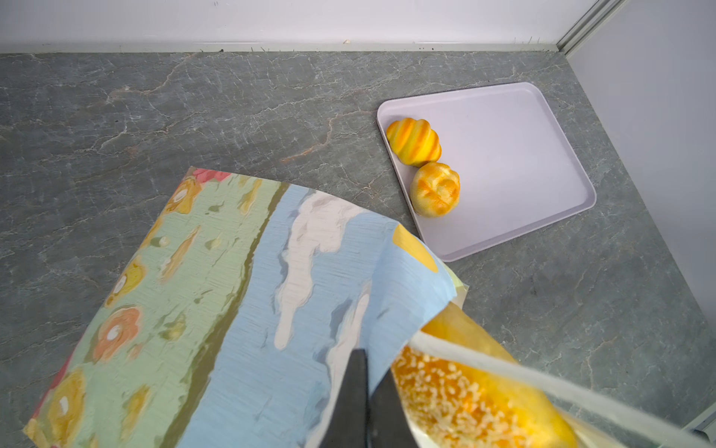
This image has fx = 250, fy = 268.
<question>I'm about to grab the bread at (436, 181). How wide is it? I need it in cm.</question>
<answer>7.1 cm.</answer>
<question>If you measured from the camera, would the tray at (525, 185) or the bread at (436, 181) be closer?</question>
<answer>The bread.</answer>
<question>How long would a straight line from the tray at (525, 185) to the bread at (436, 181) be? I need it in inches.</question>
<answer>8.4 in.</answer>
